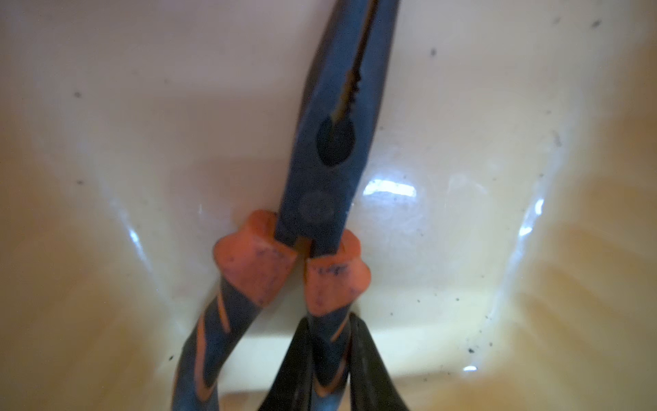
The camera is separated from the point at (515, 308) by 9.5 cm.
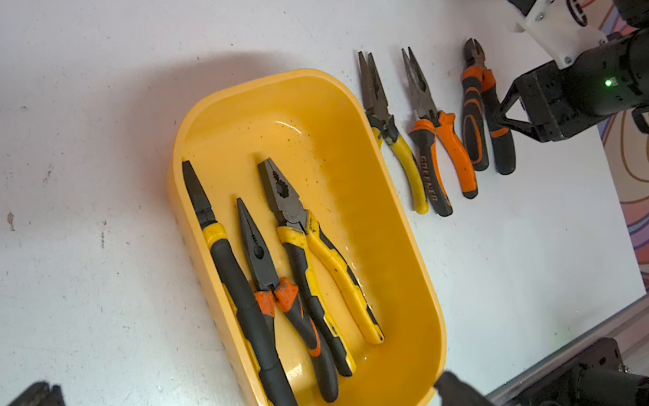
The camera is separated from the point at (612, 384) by 48.9 cm.
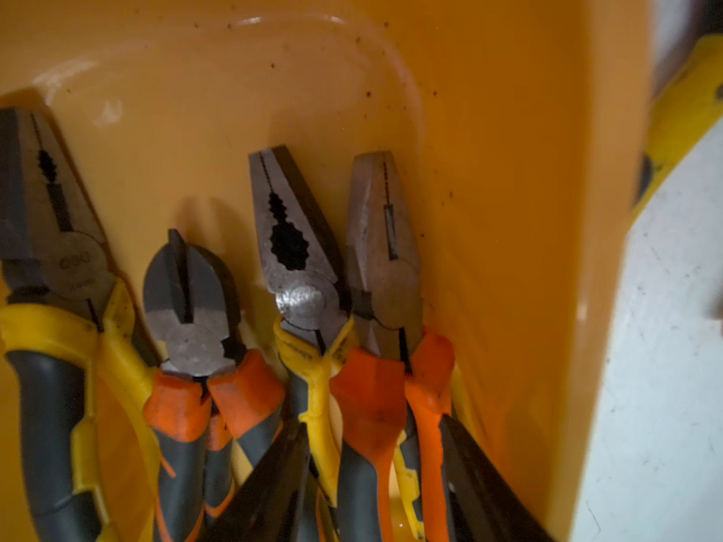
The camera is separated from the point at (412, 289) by 9.3 cm.
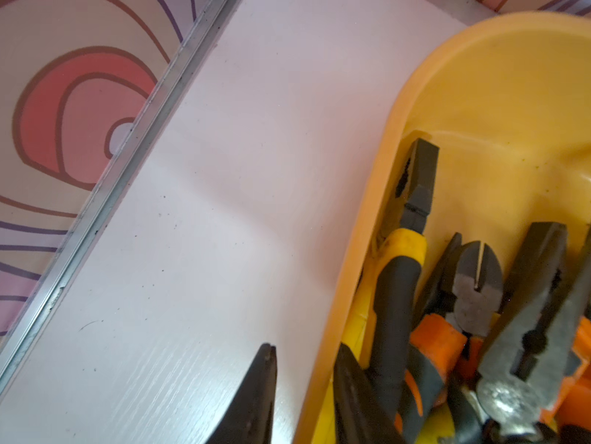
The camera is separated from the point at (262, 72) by 15.3 cm.
